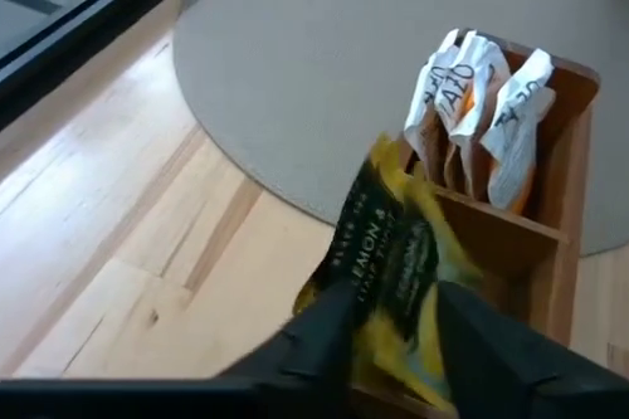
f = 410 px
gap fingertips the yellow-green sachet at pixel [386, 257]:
0.6 in
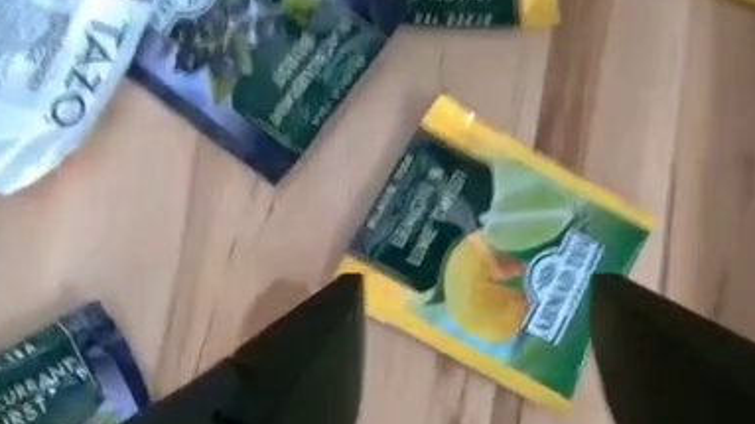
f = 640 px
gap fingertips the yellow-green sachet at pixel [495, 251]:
3.1 in
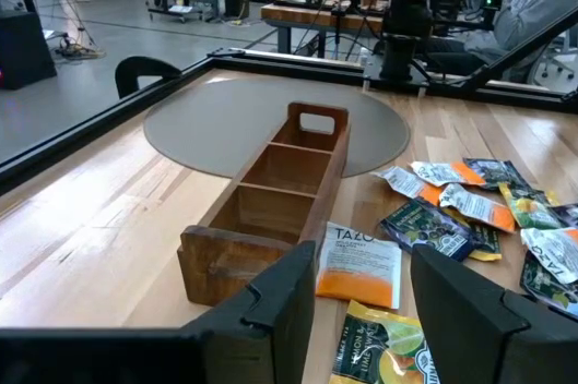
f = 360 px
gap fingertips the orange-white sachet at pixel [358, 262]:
7.7 in
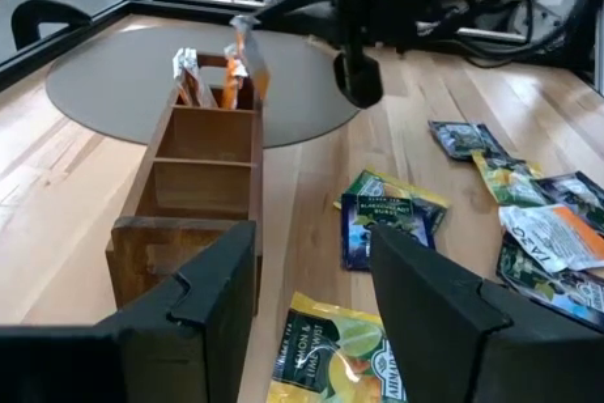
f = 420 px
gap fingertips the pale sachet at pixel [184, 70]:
11.2 in
